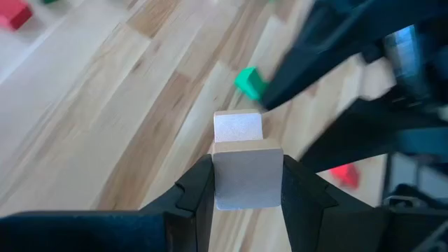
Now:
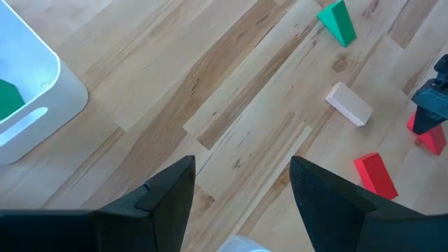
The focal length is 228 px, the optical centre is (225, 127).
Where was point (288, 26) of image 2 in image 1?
[208, 101]
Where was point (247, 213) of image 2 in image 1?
out of view
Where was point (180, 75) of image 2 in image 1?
[92, 200]
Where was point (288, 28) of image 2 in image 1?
[207, 103]
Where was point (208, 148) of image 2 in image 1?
out of view
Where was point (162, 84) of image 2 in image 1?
hidden
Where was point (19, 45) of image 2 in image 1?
out of view
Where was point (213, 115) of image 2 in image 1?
hidden
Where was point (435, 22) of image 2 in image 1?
hidden
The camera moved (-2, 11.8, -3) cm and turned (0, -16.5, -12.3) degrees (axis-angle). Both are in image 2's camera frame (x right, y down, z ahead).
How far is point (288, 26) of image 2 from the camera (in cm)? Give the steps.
In image 1: (208, 101)
Lens distortion: small
Corrected for the turn = (208, 101) rotated by (0, 16.5, 12.3) degrees = (280, 104)
Disparity in y = 104 − 26 = 78 px
Pixels from centre = 104 − 127 = -23 px
Depth = (focal length × move down − pixels from centre × move ahead) / disparity = (228 × 11.8 − (-23) × (-3)) / 78 = (2690.4 − 69) / 78 = 2621.4 / 78 = 33.6 cm
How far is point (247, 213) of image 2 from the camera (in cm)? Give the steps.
In image 1: out of view, so can't triangulate
Depth ≈ 27.4 cm
